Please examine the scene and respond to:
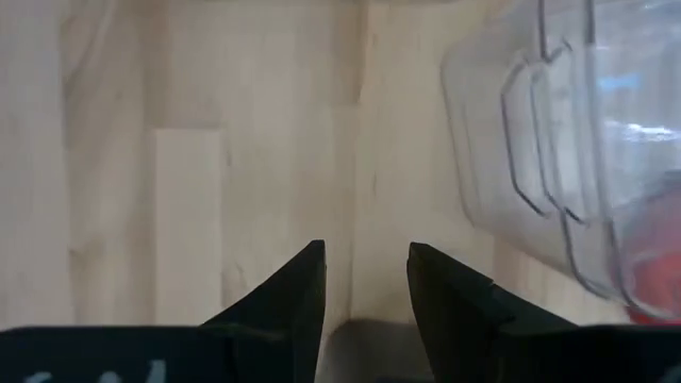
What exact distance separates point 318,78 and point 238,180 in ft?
0.289

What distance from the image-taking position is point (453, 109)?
0.844 ft

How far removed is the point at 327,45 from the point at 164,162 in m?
0.133

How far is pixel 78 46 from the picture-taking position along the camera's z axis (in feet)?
0.673

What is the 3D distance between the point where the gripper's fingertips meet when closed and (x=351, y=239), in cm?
14.2

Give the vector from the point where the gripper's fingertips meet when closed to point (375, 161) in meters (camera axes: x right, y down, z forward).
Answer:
(0.016, -0.041, 0.139)

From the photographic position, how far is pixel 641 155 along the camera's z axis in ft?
0.973

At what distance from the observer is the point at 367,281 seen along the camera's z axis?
255 millimetres

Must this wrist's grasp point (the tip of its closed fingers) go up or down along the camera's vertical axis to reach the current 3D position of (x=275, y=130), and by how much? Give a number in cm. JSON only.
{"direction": "up", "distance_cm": 6.1}

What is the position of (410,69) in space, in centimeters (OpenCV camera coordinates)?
(5.1, -8.9, 24.8)

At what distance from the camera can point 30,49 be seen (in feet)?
0.658

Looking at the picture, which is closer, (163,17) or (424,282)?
(424,282)

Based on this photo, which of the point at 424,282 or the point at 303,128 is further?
the point at 303,128

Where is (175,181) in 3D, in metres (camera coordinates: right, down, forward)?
(-0.106, -0.008, 0.223)

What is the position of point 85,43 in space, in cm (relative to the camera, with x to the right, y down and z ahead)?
(-15.3, -9.1, 20.6)

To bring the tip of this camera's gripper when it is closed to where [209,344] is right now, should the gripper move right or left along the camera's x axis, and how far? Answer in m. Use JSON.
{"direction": "left", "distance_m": 0.024}

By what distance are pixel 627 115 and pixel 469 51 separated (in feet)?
0.512

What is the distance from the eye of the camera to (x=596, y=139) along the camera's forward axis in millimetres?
286

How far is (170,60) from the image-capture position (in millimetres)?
216

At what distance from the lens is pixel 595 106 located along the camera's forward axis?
0.926 feet

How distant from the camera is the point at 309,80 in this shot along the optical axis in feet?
0.768

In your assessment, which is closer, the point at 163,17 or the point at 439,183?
the point at 163,17

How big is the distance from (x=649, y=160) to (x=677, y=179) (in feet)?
0.104

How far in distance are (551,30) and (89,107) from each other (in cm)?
33.4

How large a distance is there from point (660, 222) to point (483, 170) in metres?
0.166
